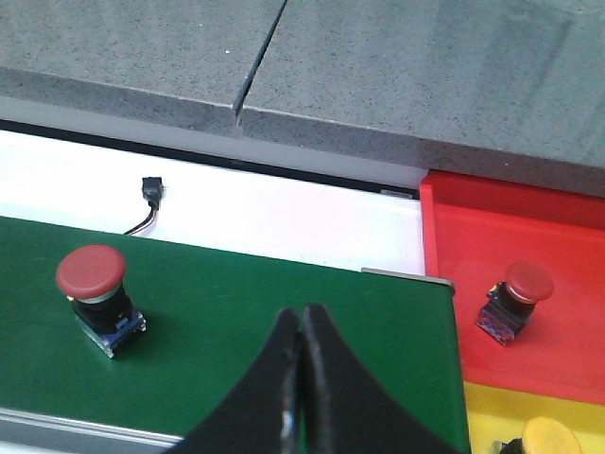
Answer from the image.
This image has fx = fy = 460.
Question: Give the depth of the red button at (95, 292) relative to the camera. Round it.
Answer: 27 cm.

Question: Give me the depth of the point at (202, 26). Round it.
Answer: 60 cm.

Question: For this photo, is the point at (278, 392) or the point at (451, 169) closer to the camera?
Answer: The point at (278, 392).

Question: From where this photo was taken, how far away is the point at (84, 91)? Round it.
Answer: 50 cm.

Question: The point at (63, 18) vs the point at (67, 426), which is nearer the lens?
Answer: The point at (67, 426).

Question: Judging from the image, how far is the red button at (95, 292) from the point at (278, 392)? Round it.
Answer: 22 cm.

